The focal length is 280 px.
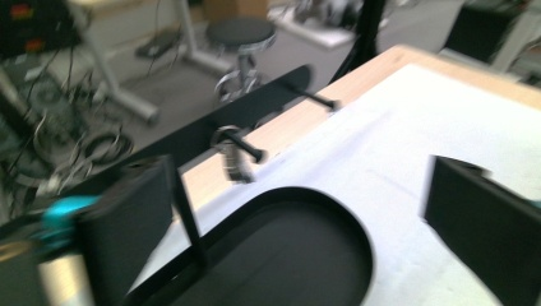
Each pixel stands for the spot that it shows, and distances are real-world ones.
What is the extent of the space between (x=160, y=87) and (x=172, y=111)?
28.8cm

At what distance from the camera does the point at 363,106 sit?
19.18 inches

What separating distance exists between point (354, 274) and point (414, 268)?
0.213ft

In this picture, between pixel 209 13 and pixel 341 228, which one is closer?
pixel 341 228

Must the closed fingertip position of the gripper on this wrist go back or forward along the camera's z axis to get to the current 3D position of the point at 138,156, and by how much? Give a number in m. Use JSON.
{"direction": "forward", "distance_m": 0.024}

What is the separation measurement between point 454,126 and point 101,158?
133.8cm

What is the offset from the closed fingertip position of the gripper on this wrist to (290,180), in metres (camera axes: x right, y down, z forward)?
(0.017, 0.032, 0.261)

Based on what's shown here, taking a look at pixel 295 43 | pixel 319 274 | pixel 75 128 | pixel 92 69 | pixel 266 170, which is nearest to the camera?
pixel 319 274

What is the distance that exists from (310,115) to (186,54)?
167.1cm

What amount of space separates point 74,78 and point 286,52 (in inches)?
56.86

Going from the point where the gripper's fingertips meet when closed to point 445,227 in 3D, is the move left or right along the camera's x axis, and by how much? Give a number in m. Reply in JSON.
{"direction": "right", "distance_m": 0.044}

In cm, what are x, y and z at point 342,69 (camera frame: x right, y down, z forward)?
(38.3, -43.2, 144.5)

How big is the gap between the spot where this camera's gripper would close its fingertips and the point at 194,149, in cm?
8.0

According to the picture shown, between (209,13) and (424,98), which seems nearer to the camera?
(424,98)

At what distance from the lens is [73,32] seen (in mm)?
2073

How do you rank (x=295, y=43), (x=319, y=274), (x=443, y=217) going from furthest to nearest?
(x=295, y=43), (x=319, y=274), (x=443, y=217)

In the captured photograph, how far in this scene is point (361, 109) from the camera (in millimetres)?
483

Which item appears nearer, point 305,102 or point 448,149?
point 448,149

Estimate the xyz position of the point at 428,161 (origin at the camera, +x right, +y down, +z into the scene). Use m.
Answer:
(0.228, 0.014, 0.395)

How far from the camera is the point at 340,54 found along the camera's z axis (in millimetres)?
2005

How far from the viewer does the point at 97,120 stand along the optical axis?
1.501m

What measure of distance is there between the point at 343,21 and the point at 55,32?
2152 mm

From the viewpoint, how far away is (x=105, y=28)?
56.09 inches

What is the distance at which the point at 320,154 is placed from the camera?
406 mm

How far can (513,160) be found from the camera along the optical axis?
394 mm

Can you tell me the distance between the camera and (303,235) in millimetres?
317

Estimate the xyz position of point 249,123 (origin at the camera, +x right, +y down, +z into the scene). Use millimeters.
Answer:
(-14, -20, 192)
